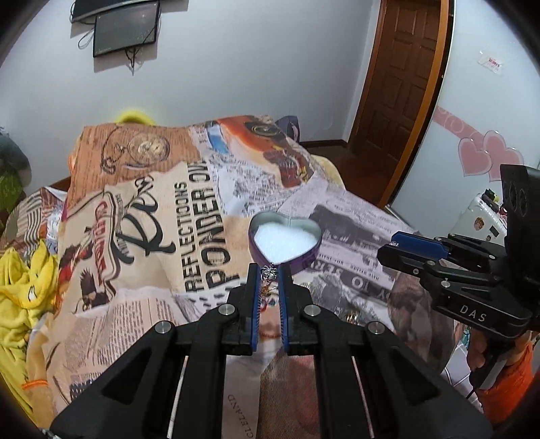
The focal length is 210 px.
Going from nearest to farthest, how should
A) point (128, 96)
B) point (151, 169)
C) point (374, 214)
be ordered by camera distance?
point (374, 214) < point (151, 169) < point (128, 96)

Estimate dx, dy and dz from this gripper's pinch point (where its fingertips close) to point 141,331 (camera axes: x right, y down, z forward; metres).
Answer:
(-0.126, 0.077, 0.021)

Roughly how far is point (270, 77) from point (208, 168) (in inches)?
52.83

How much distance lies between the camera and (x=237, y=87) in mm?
1266

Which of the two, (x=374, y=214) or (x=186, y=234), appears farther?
(x=374, y=214)

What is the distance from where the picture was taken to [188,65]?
98.2cm

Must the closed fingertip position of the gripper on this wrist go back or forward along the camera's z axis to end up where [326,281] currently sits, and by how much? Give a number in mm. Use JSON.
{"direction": "forward", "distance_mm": 122}

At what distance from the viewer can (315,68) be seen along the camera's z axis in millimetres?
1424

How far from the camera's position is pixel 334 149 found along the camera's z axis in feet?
7.046

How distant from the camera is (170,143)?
0.538 m

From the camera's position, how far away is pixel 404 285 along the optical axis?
240 millimetres

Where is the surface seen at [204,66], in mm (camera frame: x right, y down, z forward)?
(-431, -989, 1045)

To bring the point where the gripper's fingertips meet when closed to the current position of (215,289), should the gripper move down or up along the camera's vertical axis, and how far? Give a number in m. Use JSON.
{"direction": "down", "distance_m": 0.054}

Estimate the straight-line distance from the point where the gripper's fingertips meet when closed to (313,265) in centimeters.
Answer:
15.9

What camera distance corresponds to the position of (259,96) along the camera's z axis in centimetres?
140.0

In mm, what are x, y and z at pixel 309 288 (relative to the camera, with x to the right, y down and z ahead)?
(49, 88, 246)

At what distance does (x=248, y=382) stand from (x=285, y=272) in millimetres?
119

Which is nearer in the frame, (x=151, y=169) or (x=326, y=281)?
(x=326, y=281)

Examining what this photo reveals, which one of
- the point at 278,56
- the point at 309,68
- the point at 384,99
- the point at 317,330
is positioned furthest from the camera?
the point at 384,99

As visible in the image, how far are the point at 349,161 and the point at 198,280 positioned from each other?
6.788 feet

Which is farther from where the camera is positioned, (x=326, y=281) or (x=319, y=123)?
(x=319, y=123)

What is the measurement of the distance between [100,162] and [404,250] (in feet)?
2.163

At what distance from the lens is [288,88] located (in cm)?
146.1

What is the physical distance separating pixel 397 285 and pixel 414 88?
189.5cm

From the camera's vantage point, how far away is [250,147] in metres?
0.649

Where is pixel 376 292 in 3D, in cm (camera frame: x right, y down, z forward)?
(14.0, 10.0, 23.7)

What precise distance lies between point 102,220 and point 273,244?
0.325 m
